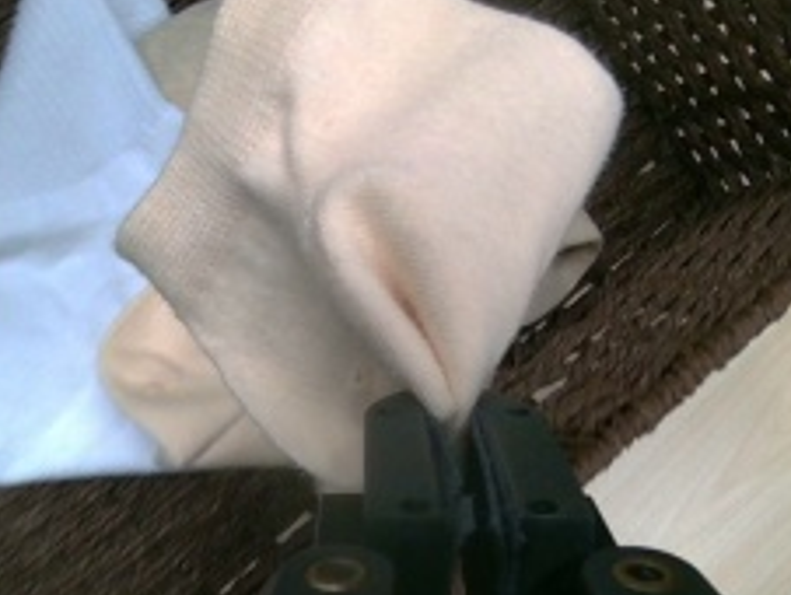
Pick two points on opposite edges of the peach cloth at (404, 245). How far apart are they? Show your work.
Real size ≈ 6.5 cm
Endpoints: (150, 192), (544, 275)
Apparent size = √((544 - 150)² + (275 - 192)²) = 403 px
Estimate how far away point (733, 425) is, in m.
0.34
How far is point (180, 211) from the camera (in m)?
0.12
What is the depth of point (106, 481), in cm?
26.5
